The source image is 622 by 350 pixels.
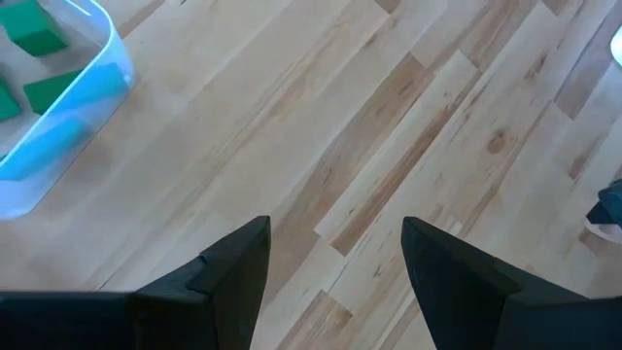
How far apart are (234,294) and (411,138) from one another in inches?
12.84

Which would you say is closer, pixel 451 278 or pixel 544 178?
pixel 451 278

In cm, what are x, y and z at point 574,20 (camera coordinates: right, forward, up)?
(35.5, 42.2, 21.3)

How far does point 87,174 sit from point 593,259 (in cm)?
58.1

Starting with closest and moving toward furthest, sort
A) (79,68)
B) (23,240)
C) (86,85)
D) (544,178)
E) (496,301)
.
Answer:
(496,301), (86,85), (23,240), (79,68), (544,178)

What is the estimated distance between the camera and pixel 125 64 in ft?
0.93

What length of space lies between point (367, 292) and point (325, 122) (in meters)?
0.19

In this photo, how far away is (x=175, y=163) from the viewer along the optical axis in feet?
1.01

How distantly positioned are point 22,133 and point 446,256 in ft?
1.20

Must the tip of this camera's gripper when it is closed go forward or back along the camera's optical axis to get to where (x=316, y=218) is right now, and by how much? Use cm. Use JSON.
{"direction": "forward", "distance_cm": 21.9}

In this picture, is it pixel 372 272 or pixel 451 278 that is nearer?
pixel 451 278

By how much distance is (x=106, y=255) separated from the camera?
0.944 ft

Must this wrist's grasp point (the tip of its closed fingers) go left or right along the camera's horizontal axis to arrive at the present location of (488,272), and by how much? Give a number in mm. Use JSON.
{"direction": "right", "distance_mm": 28}

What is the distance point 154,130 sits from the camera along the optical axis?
1.003ft

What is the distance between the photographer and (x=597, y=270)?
392 mm

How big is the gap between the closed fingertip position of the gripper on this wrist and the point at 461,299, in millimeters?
44

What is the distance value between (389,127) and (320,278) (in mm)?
181

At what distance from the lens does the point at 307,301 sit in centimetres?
32.0

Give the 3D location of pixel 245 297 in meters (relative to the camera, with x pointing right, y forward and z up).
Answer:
(-0.016, 0.076, -0.029)

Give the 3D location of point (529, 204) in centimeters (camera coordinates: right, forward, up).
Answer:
(26.4, 38.1, -3.2)

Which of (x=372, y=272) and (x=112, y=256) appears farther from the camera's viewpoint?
(x=372, y=272)

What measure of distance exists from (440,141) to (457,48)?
0.12 metres

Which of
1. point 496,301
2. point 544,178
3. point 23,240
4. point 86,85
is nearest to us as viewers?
point 496,301

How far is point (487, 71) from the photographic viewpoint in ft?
1.27

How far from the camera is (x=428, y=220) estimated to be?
13.91 inches

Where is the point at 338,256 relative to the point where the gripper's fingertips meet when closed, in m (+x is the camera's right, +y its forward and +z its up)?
(0.017, 0.220, -0.063)

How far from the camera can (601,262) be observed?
394mm
